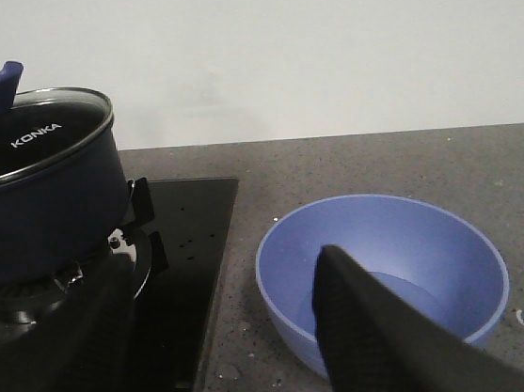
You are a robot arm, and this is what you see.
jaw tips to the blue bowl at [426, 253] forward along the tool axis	0.191 m
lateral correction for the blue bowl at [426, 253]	right
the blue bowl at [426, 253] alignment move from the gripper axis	right by 0.148 m, down by 0.114 m
